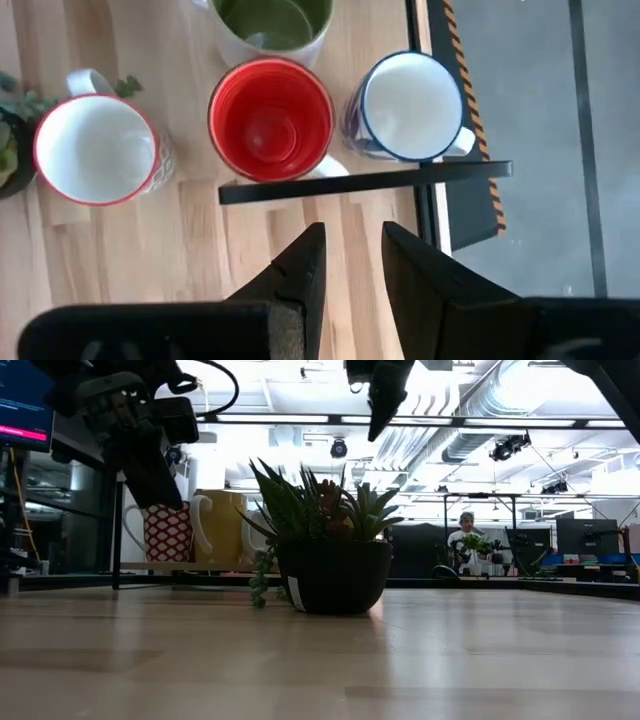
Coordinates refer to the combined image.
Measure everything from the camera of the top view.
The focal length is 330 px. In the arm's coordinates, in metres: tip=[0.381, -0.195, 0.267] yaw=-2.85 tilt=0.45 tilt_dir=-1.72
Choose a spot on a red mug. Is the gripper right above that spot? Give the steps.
Red mug: at (270, 119)
Where the gripper would land: (287, 207)
Gap right in the picture ≈ -0.022 m
Gap up in the picture ≈ 0.087 m
Picture right, in the arm's axes = (cos(yaw), sin(yaw)) = (cos(-2.85), sin(-2.85)) = (-0.958, -0.287)
Picture up, in the arm's axes = (-sin(yaw), cos(yaw)) = (0.287, -0.958)
Move = gap right × picture right + gap up × picture up = -0.022 × (-0.958, -0.287) + 0.087 × (0.287, -0.958) = (0.046, -0.077) m
Target = tip + move = (0.381, -0.195) + (0.046, -0.077) = (0.427, -0.272) m
Length of the move = √(0.046² + (-0.077)²) = 0.090 m
Lined up (within 0.02 m)? 0.090 ≥ 0.02, so no
